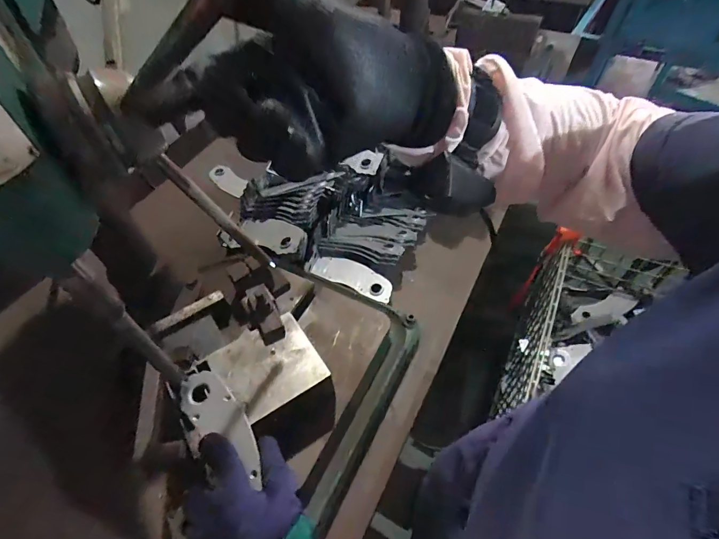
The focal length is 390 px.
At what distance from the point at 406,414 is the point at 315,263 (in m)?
0.333

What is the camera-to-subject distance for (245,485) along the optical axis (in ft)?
1.318

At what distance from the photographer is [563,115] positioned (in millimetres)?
287

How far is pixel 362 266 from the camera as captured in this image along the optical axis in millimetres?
755

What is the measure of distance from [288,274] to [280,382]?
22.9 cm

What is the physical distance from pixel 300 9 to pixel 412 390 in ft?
1.840

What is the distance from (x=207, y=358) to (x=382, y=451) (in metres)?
0.295

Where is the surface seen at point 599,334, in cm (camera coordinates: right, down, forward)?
(60.8, 16.5, 99.3)

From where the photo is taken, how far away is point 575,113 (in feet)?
0.960

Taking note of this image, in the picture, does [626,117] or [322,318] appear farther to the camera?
[322,318]

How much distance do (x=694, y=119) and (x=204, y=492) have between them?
0.527 metres

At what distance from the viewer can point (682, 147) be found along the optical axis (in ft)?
0.876

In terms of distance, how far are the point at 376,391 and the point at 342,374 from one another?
2.33 inches

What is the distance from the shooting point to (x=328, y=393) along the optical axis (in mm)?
518

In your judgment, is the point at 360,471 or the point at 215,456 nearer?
the point at 215,456

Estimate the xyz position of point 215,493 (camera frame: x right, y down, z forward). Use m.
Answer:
(-0.150, 0.234, 0.396)

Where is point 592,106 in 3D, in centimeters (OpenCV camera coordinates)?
(17.8, -12.5, 30.4)

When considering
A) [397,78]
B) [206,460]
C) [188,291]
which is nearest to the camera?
[397,78]

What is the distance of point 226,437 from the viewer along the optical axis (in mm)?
439

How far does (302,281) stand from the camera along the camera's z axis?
673 millimetres

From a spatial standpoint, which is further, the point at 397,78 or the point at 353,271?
the point at 353,271

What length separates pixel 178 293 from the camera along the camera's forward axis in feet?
2.082

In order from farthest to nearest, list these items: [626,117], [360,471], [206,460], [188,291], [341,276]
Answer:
[341,276]
[188,291]
[360,471]
[206,460]
[626,117]
